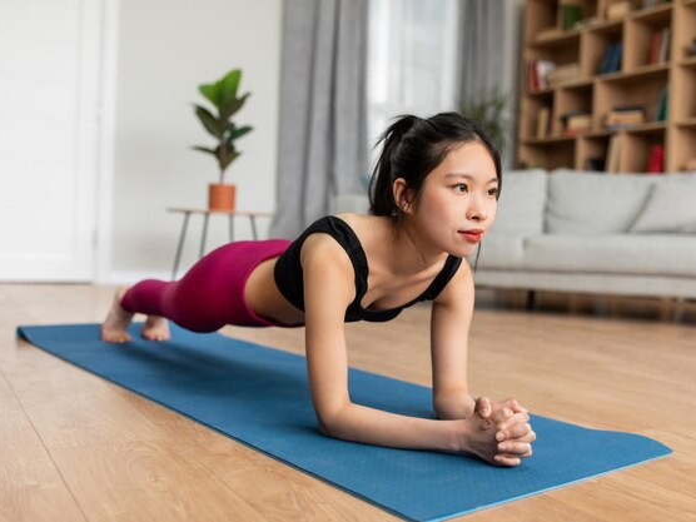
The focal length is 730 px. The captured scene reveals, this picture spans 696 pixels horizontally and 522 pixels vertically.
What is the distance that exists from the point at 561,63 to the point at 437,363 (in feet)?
17.4

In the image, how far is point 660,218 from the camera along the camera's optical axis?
3.62m

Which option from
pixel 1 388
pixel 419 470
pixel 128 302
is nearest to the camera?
pixel 419 470

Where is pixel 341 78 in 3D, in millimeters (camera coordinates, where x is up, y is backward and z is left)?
(1262, -5070, 48)

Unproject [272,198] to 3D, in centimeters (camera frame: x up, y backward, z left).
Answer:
(43, -505, 52)

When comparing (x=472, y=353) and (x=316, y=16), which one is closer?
(x=472, y=353)

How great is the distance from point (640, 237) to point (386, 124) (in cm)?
260

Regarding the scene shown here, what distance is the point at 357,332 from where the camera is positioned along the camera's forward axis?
265 centimetres

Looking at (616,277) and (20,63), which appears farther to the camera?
(20,63)

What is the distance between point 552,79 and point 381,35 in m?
1.44

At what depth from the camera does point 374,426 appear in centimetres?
109

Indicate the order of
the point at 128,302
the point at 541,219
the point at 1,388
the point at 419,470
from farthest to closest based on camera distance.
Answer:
the point at 541,219 > the point at 128,302 > the point at 1,388 > the point at 419,470

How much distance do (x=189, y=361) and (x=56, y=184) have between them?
9.51 ft

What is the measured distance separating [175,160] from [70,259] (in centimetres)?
88

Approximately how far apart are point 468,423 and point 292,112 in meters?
4.21

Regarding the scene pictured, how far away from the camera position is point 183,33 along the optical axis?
4619mm

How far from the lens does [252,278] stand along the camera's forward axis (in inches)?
57.9

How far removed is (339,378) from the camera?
112 centimetres

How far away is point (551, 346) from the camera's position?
2454mm

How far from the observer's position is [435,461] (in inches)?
41.2

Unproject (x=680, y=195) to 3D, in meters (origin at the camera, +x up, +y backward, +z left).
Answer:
(0.32, -3.61, -1.63)

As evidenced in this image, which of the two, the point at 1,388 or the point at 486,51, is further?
the point at 486,51

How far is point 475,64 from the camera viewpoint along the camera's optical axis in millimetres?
5873
